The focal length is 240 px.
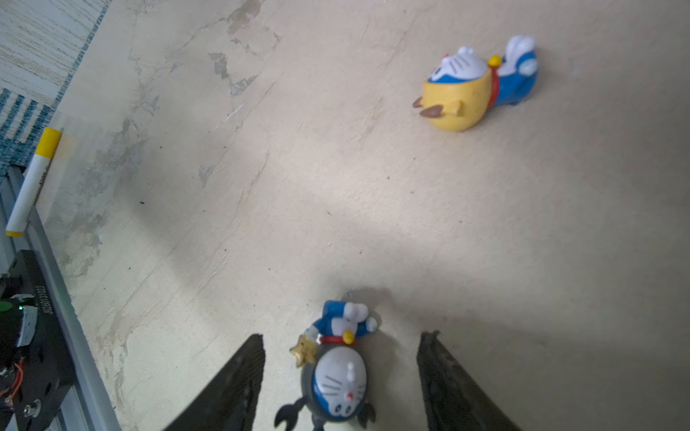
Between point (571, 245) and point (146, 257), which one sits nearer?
point (571, 245)

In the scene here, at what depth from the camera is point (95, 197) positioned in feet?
0.850

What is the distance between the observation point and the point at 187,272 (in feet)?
0.582

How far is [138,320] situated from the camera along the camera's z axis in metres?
0.189

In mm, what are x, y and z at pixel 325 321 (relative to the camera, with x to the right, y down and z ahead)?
(-7, 47, 111)

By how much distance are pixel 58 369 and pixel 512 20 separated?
0.403 meters

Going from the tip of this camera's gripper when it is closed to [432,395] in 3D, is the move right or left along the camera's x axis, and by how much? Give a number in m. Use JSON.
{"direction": "right", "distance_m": 0.032}

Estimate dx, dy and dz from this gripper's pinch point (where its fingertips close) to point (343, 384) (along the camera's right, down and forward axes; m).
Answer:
(0.002, 0.014, 0.003)

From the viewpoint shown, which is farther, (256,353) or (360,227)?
(360,227)

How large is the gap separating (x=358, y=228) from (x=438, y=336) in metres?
0.059

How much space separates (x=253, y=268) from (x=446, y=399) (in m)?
0.120

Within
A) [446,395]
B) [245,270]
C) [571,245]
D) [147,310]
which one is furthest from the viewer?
[147,310]

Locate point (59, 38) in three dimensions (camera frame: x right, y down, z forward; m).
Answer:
(-0.442, -0.255, 0.381)

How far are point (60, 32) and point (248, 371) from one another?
0.594m

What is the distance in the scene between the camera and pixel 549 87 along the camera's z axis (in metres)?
0.107

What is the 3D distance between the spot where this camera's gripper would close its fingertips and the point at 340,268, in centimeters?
4.2

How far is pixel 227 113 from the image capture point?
0.637ft

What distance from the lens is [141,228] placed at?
21.2 cm

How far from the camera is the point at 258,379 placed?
89 mm

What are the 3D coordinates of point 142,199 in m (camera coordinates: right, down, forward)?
(-0.180, -0.011, 0.220)

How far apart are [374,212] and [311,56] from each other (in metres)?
0.115

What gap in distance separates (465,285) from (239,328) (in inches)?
5.09

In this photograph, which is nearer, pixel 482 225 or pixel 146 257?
pixel 482 225

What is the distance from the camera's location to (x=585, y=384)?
85mm

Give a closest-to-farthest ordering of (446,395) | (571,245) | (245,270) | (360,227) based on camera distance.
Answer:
1. (446,395)
2. (571,245)
3. (360,227)
4. (245,270)

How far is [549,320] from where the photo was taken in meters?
0.092

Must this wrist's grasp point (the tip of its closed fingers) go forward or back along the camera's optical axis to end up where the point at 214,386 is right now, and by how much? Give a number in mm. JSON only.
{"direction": "back", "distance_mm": 26}
